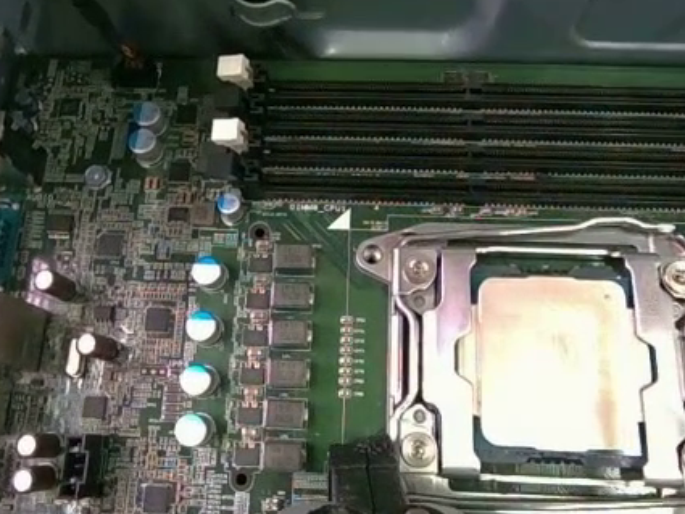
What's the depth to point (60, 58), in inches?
approx. 7.8 in
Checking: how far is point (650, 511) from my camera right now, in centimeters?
approx. 16.0 cm
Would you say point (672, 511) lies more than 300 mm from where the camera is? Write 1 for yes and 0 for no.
0
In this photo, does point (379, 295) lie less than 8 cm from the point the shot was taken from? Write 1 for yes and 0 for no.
0
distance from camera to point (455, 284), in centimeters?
approx. 17.1 cm
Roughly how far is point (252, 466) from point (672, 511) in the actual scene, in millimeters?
approx. 104 mm
